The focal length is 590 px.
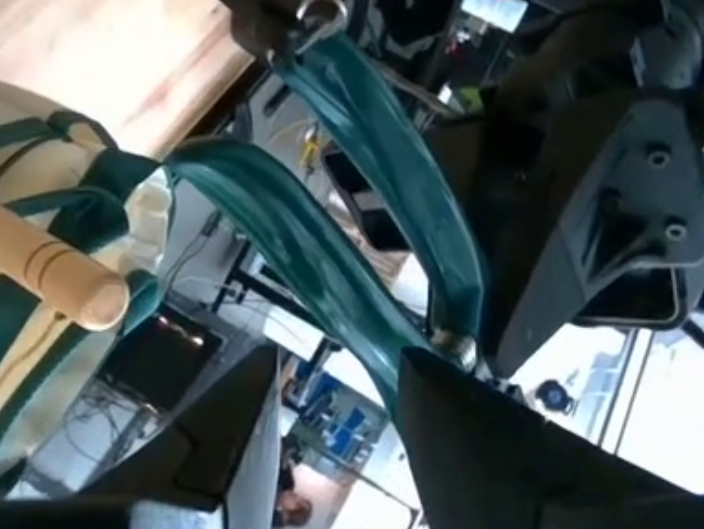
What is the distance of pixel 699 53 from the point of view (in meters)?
0.211

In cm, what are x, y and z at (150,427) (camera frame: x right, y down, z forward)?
(-113.4, 91.6, 321.6)

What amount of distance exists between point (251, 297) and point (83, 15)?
3.811 metres

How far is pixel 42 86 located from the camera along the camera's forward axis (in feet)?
1.171

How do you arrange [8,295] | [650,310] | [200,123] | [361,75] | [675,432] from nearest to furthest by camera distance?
[361,75] < [8,295] < [650,310] < [200,123] < [675,432]

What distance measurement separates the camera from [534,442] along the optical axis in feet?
0.230

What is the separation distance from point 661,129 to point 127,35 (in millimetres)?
375

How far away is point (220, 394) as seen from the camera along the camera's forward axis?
0.080 meters

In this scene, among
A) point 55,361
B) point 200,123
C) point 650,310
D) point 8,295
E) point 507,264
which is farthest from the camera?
point 200,123

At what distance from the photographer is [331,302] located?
11.2 cm

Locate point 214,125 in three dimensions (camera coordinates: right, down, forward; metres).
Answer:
(-0.144, -0.145, 0.605)

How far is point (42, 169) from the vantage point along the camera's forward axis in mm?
221

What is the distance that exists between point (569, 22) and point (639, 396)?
4335 mm

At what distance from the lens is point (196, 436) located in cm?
6.7

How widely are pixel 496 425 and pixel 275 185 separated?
52 millimetres

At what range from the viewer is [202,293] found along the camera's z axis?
3.841m

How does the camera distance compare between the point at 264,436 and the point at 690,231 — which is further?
the point at 690,231

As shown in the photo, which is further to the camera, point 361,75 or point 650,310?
point 650,310

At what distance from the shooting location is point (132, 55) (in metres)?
0.430

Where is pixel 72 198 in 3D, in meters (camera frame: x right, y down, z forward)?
(-0.111, -0.026, 0.223)

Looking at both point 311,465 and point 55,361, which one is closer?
point 55,361

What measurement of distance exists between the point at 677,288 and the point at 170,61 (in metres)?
0.420

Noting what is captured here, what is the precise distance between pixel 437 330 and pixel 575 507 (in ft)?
0.295
